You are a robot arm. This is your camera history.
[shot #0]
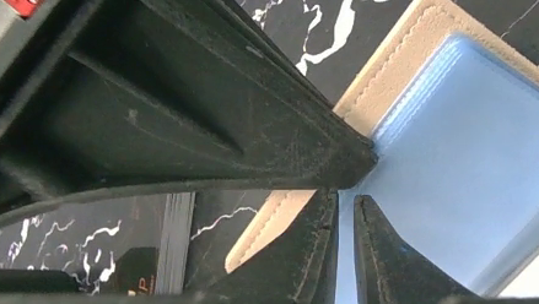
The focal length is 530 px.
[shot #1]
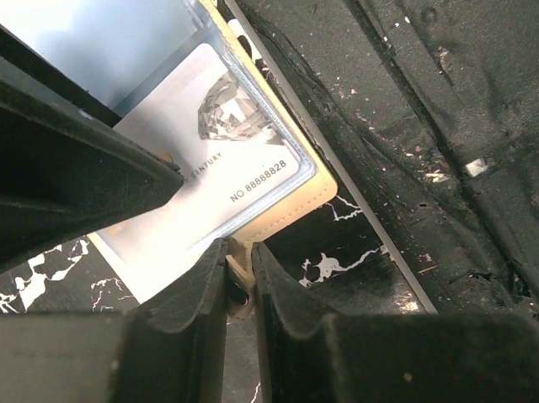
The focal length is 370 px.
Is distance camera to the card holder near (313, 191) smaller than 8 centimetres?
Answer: no
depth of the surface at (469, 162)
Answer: 13 centimetres
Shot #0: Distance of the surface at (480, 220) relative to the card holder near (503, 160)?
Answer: 2 centimetres
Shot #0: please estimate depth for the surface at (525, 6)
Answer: 18 centimetres
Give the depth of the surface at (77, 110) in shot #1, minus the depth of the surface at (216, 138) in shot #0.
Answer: -6 centimetres
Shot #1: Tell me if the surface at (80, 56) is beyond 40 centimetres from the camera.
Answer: no
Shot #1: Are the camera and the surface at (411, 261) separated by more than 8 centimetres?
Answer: yes
